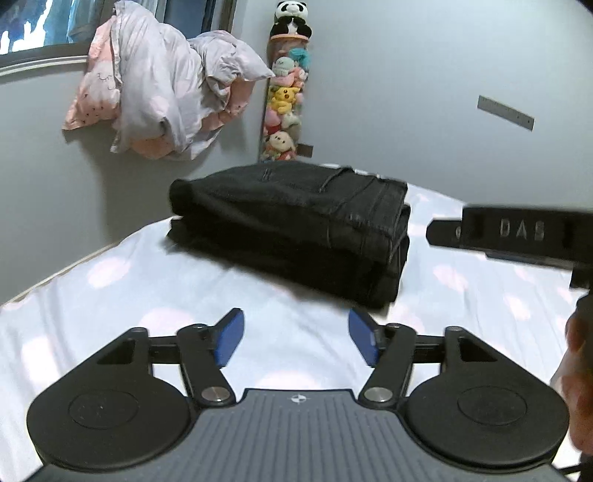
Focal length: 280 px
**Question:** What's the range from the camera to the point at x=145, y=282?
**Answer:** I'd estimate 30.3 centimeters.

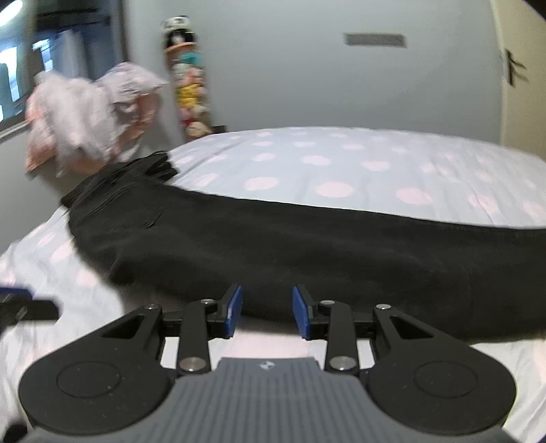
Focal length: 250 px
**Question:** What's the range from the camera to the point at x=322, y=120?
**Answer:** I'd estimate 169.5 centimeters.

